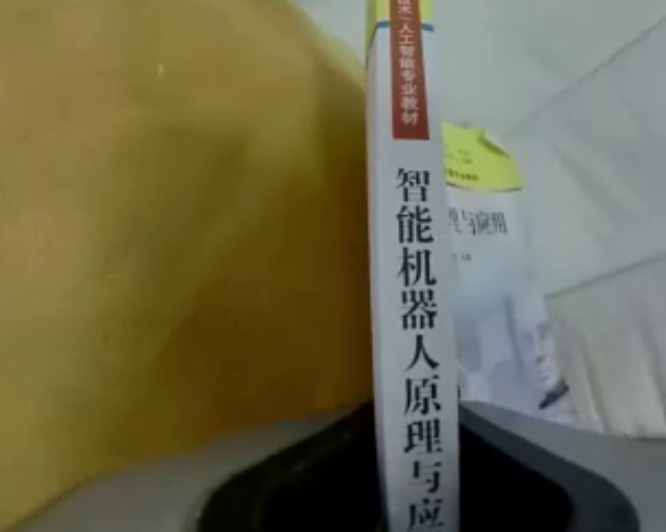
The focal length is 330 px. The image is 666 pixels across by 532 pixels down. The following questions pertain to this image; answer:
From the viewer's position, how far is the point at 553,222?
215 millimetres

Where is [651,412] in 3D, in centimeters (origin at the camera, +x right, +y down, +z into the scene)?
(25.7, 13.2, 18.5)

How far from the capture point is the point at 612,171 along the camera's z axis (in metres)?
0.197

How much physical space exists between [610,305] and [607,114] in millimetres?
160

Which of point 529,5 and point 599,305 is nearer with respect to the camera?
point 529,5

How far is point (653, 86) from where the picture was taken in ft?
0.562

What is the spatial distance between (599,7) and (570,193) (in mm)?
155

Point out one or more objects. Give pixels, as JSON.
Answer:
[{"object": "book", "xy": [408, 257]}]

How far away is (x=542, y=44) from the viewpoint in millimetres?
174

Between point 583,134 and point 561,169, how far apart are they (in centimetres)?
3.6

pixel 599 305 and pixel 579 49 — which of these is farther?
pixel 599 305

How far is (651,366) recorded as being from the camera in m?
0.189

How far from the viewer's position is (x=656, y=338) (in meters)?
0.191

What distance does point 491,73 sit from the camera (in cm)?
18.4

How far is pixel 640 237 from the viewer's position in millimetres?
200

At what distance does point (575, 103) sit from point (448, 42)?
12.2 cm

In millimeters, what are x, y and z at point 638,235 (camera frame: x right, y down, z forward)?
(251, -22, 201)
